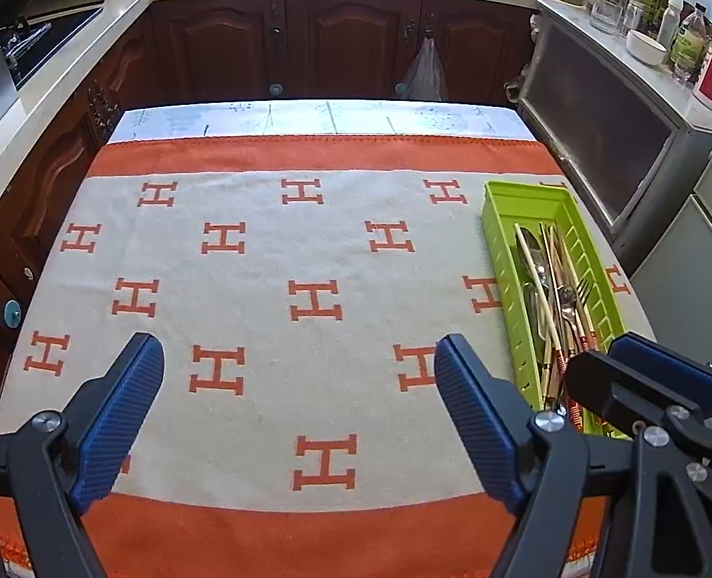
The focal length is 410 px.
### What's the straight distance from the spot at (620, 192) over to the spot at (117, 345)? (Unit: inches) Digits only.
37.8

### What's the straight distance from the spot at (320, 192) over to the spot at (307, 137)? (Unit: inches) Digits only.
4.5

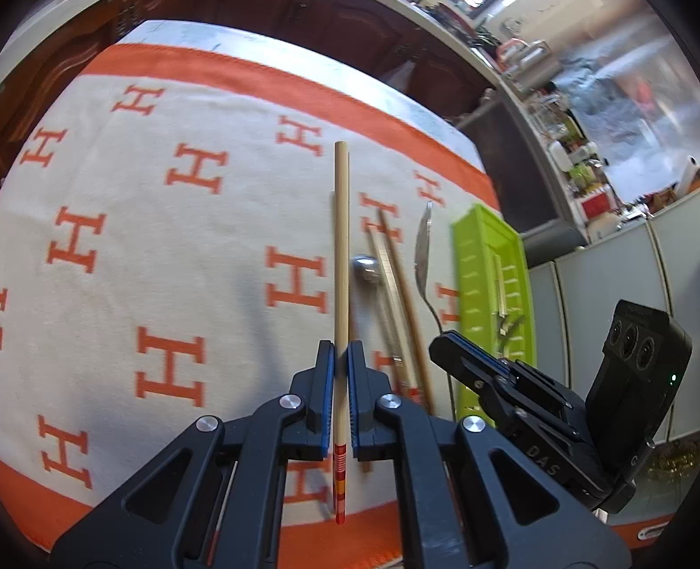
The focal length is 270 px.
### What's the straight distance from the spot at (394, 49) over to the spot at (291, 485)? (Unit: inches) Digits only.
41.5

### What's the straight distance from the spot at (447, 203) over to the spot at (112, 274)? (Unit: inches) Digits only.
14.4

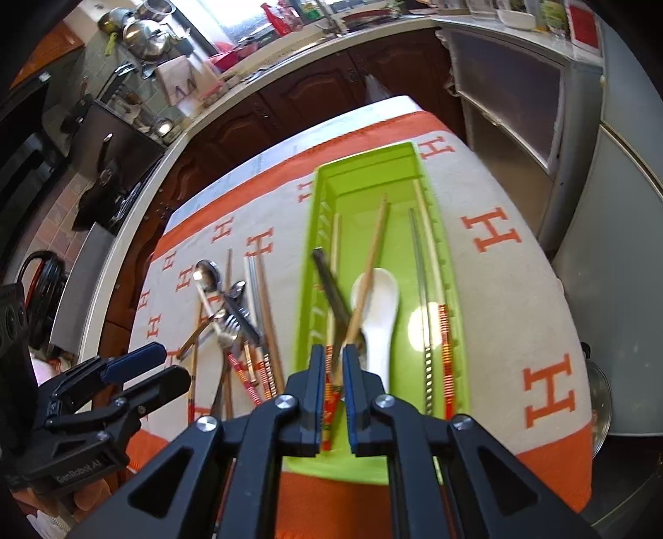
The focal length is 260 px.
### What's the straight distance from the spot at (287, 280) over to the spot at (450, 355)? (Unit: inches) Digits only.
7.3

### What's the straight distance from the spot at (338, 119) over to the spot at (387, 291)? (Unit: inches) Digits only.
15.7

